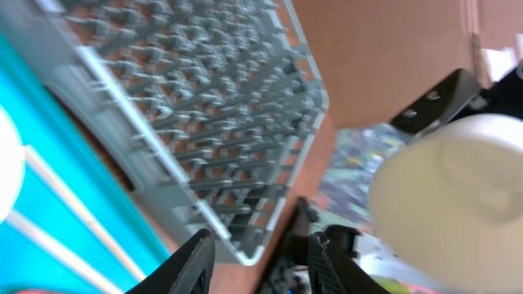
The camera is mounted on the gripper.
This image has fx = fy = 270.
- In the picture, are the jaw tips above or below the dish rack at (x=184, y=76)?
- Below.
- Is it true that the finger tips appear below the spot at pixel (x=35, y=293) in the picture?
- No.
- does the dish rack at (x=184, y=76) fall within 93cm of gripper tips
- Yes.
